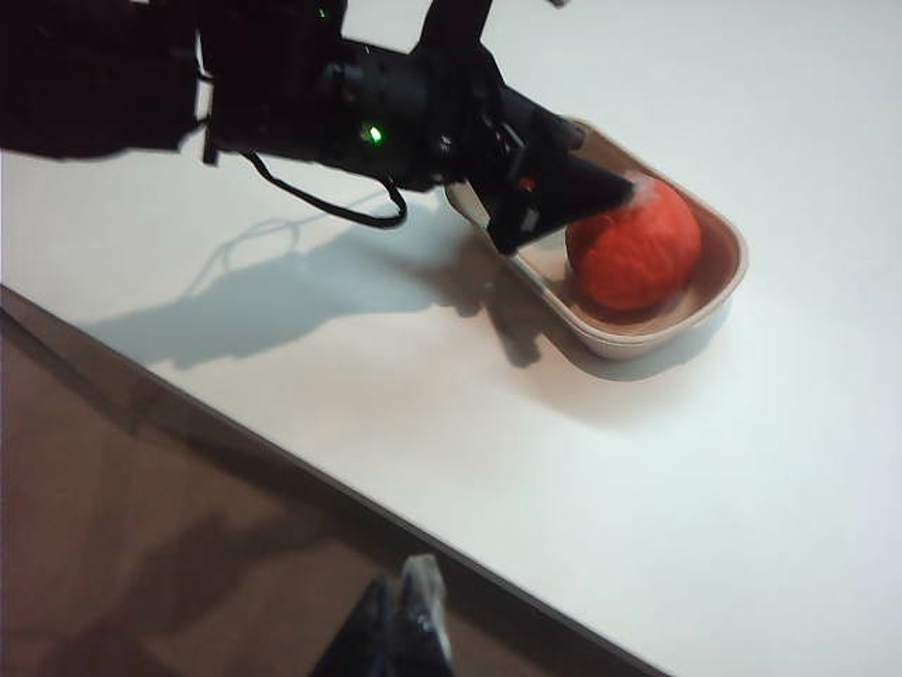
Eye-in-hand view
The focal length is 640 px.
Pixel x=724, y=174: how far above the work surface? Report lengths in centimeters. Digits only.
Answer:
0
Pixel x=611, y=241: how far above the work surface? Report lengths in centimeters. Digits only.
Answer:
7
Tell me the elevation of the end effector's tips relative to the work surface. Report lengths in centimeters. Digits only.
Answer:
24
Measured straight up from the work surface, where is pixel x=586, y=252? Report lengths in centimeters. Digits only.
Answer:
5
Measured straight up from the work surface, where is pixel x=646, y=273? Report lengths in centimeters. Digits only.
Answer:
6
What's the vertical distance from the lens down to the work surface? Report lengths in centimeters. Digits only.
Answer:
34
